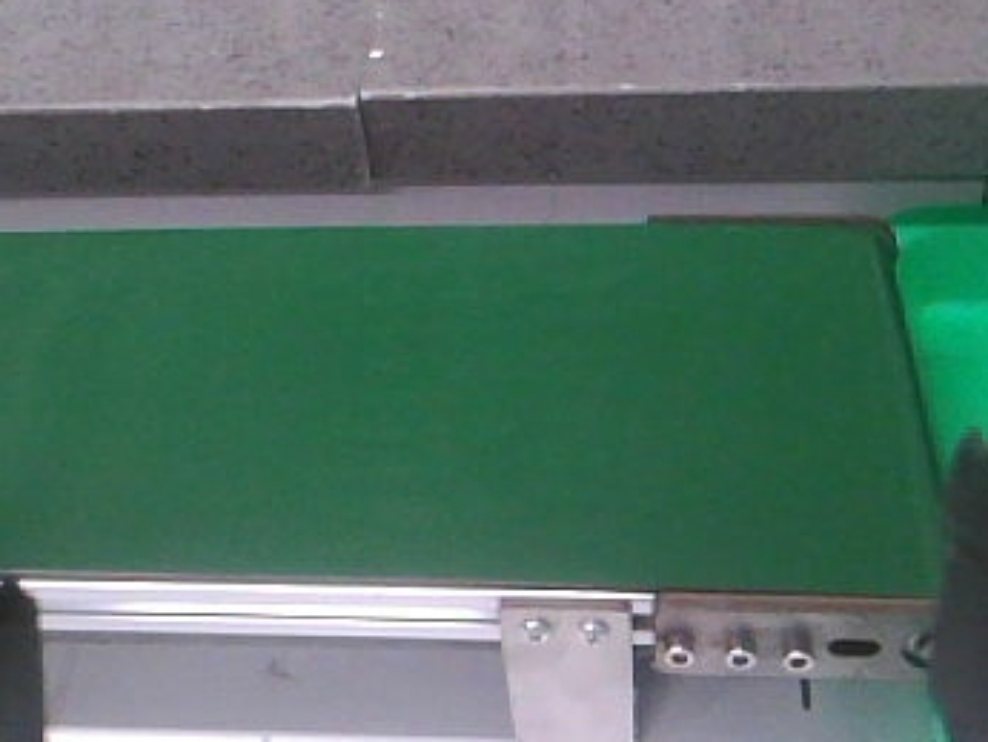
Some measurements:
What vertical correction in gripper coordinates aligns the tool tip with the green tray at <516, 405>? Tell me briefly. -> Move 0.122 metres down.
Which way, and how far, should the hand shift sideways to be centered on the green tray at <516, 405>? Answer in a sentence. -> The horizontal offset in the image from the tool tip to the green tray at <516, 405> is 0.016 metres right.
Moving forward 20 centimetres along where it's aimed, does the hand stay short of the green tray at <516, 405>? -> Yes
